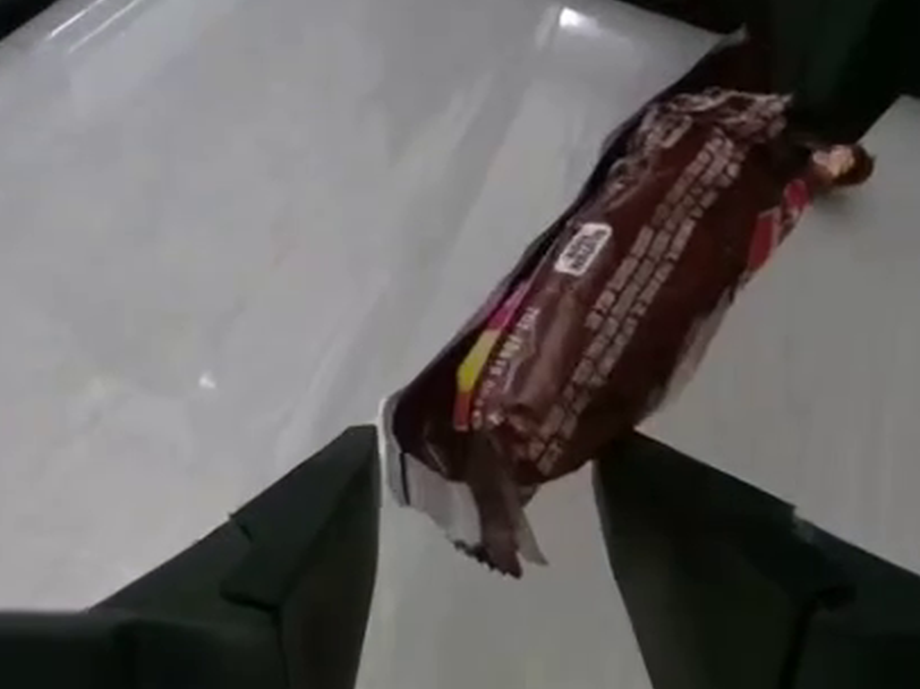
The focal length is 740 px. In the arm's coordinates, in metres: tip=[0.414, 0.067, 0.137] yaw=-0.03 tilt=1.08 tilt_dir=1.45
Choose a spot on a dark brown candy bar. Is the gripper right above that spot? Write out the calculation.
Dark brown candy bar: at (619, 313)
Spot straight below the gripper: (488, 471)
Gap right in the picture ≈ 0.009 m
Gap up in the picture ≈ 0.005 m
Picture right, in the arm's axes = (cos(yaw), sin(yaw)) = (cos(-0.03), sin(-0.03)) = (1.000, -0.030)
Picture up, in the arm's axes = (-sin(yaw), cos(yaw)) = (0.030, 1.000)
Move = gap right × picture right + gap up × picture up = 0.009 × (1.000, -0.030) + 0.005 × (0.030, 1.000) = (0.009, 0.005) m
Goal = tip + move = (0.414, 0.067) + (0.009, 0.005) = (0.423, 0.072) m
Distance to move = √(0.009² + 0.005²) = 0.010 m
Lined up (within 0.02 m)? 0.010 < 0.02, so yes
